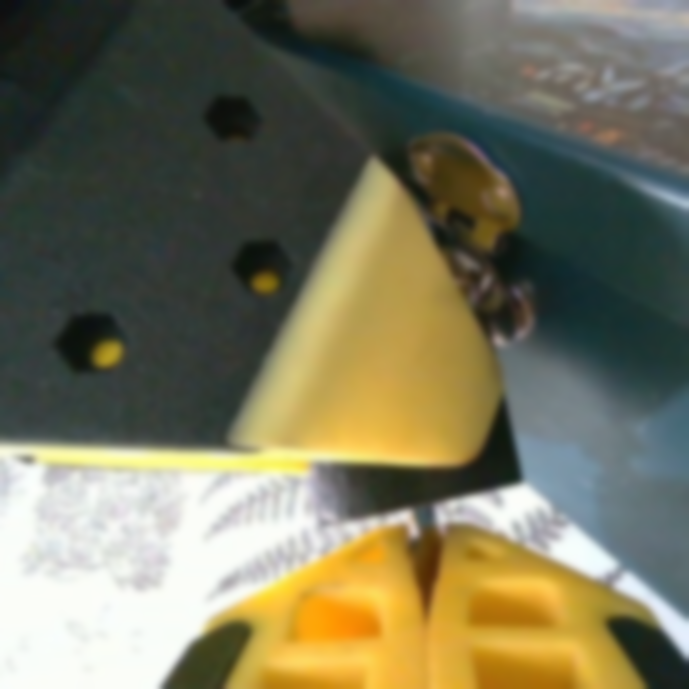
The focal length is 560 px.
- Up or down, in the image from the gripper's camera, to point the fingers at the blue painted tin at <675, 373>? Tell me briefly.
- Up, as the camera sees it.
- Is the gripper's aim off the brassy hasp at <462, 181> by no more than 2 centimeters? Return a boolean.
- false
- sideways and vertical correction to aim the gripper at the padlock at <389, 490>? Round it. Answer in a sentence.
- Adjust 1 centimeter left and 2 centimeters up.
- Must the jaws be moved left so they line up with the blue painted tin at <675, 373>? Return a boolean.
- false
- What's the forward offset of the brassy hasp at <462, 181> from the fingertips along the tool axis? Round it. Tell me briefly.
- Approx. 1 centimeter.
